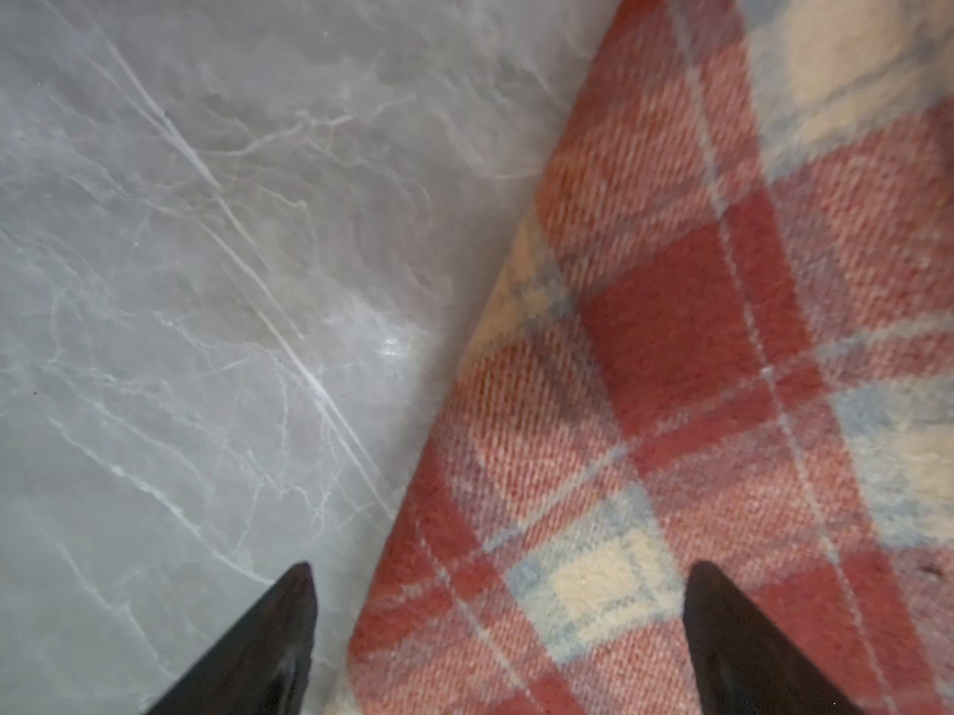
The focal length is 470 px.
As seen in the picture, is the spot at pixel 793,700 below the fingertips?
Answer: Yes
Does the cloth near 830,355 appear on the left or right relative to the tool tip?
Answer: Right
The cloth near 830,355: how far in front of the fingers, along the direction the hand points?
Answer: 3.2 cm
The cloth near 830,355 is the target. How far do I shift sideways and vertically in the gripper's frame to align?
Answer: Right: 7.7 cm, up: 3.3 cm
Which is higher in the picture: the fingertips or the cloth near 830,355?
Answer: The cloth near 830,355
